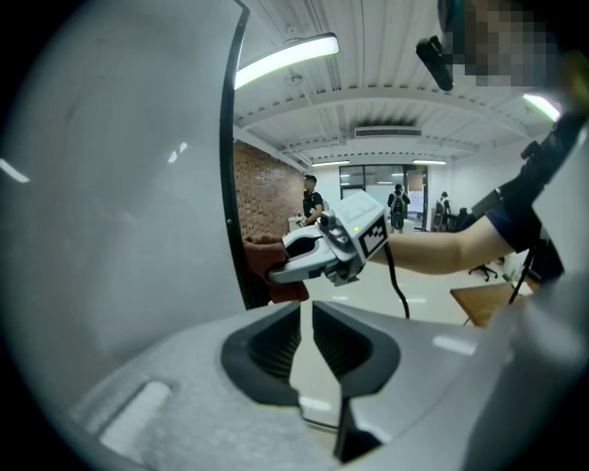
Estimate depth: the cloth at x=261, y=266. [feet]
Depth: 0.6 ft.

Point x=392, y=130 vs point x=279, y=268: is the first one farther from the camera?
Yes

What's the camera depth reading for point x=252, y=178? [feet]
The depth is 7.9 ft.

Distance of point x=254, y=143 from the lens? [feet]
The depth is 7.8 ft.

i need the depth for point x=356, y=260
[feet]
Roughly 0.6 ft from the viewpoint.

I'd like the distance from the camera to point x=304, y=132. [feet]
Roughly 8.1 ft from the viewpoint.

